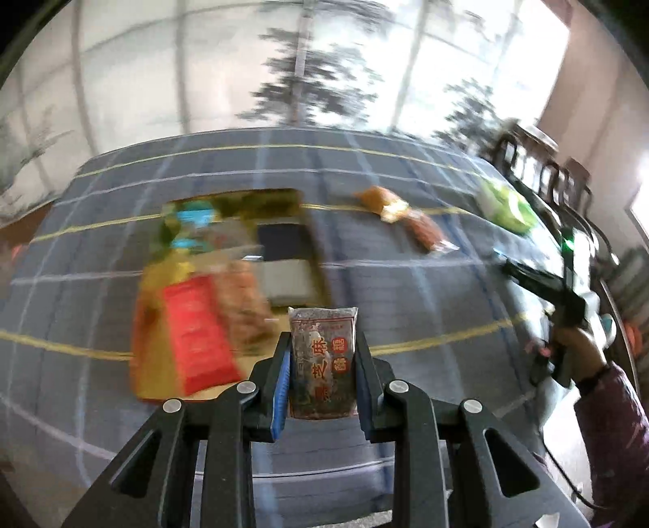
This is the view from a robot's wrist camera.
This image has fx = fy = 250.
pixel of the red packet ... (194,329)
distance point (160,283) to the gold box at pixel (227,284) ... 4 inches
